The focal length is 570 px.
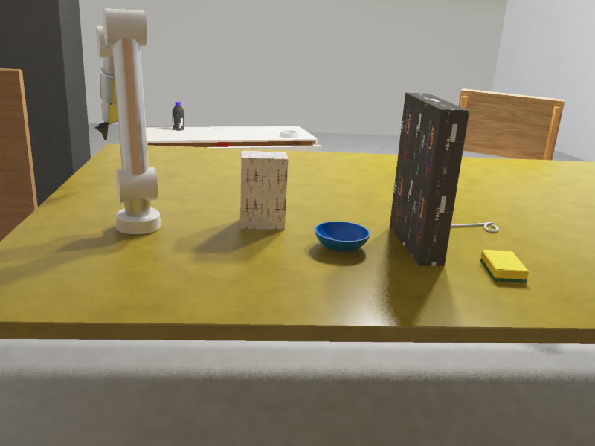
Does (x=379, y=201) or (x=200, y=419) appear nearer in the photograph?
(x=379, y=201)

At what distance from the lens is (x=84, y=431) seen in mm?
1592

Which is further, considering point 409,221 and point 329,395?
point 329,395

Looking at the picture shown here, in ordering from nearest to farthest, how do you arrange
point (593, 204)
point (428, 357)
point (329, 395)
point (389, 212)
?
point (389, 212), point (593, 204), point (329, 395), point (428, 357)

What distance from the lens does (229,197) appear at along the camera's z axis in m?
1.45

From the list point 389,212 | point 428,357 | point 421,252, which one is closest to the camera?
point 421,252

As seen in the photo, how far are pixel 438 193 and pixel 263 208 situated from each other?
379 mm

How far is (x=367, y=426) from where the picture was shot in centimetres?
167.5

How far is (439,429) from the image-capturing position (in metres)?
1.68

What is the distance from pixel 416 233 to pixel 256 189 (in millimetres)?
347

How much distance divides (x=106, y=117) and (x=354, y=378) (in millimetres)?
1130

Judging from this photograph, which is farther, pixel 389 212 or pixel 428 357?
pixel 428 357

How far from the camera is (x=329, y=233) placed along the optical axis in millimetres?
1215

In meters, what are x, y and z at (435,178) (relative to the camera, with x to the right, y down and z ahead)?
(0.256, -0.082, 1.053)

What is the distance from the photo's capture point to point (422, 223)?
1.10 m

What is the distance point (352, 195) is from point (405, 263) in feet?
1.43

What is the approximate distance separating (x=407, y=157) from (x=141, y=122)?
21.69 inches

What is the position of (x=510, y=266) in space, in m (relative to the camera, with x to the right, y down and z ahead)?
(0.403, 0.082, 1.074)

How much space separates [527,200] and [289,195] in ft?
2.16

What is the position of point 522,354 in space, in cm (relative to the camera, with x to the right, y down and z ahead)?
(82.3, 48.3, 207.9)

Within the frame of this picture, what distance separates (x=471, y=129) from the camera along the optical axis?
99.20 inches

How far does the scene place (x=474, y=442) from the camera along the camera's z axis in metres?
1.64

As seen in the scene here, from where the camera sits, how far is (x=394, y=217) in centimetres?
127.2
